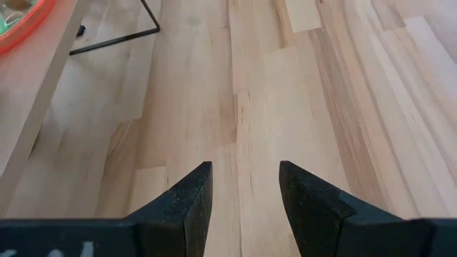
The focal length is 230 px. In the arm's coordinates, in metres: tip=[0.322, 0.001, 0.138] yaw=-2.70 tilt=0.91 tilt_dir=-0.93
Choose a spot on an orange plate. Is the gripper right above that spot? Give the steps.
Orange plate: at (16, 34)
Spot straight below the gripper: (274, 220)
Offset right in the picture ≈ -0.215 m
Offset up in the picture ≈ 0.149 m
Picture right, in the arm's axes = (cos(yaw), sin(yaw)) = (cos(-2.70), sin(-2.70)) = (-0.904, -0.427)
Picture up, in the arm's axes = (-sin(yaw), cos(yaw)) = (0.427, -0.904)
Move = offset right * picture right + offset up * picture up = -0.215 * (-0.904, -0.427) + 0.149 * (0.427, -0.904) = (0.258, -0.043) m
Goal = tip + move = (0.322, 0.001) + (0.258, -0.043) = (0.580, -0.042) m
Length of the move = sqrt(0.258^2 + (-0.043)^2) = 0.262 m
Lined up (within 0.02 m)? 0.262 >= 0.02, so no
